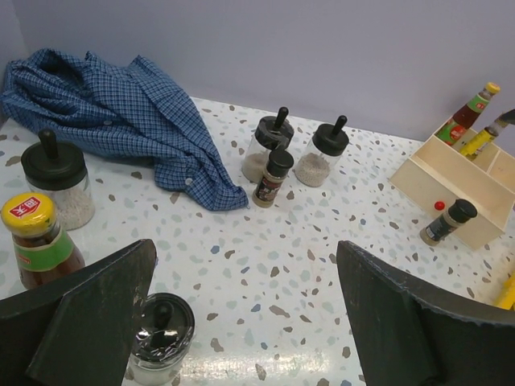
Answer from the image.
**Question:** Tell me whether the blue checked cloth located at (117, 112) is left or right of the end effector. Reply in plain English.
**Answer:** Measured against the claw, the blue checked cloth located at (117, 112) lies left.

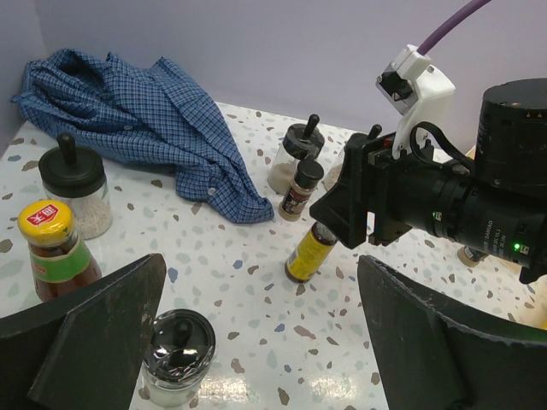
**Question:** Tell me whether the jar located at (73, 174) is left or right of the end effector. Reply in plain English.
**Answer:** Measured against the claw, the jar located at (73, 174) lies left.

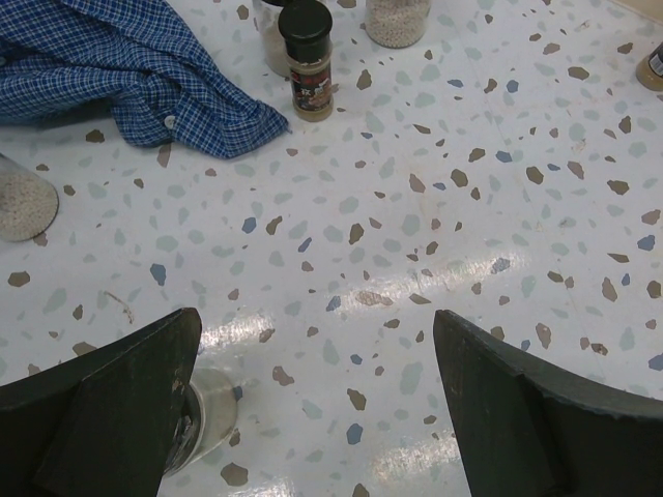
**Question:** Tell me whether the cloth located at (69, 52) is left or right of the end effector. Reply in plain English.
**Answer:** Measured against the claw, the cloth located at (69, 52) lies left.

